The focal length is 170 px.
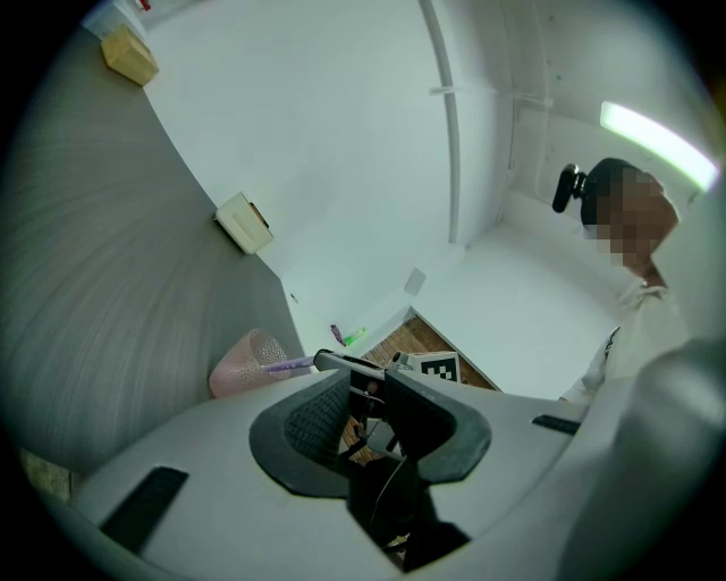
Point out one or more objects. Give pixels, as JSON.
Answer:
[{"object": "toothbrush", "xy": [286, 367]}]

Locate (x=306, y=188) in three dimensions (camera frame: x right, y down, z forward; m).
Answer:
(-0.240, -0.418, 0.648)

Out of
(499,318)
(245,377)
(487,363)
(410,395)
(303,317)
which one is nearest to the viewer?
(410,395)

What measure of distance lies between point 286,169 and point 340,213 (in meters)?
0.317

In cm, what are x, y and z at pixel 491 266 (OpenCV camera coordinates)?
(115.3, -19.2, 132.6)

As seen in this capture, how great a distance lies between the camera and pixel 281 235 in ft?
2.337

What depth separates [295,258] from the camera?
0.807 metres

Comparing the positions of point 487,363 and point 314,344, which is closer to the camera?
point 314,344

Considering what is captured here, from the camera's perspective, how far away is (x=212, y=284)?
11.91 inches

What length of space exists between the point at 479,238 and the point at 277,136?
73.97 inches

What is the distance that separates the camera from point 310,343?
25.58 inches

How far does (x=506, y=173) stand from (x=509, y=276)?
3.222ft

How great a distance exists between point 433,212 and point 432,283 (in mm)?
595

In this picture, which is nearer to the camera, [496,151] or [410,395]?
[410,395]

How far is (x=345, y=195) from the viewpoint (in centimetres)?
74.8

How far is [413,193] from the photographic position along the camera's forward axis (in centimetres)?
91.7

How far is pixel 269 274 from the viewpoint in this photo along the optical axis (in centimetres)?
71.9

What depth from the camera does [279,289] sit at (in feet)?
2.381
